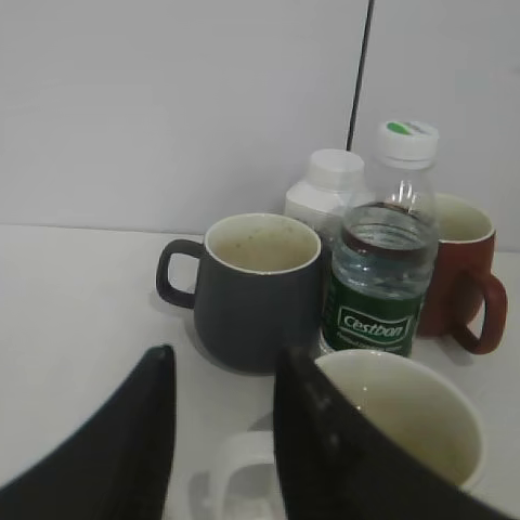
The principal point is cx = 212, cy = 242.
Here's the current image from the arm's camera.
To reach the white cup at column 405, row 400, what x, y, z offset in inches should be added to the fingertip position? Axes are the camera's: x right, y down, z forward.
(3.6, 1.7, 5.6)
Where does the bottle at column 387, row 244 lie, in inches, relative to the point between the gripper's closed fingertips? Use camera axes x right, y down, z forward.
(3.8, -1.3, 7.2)
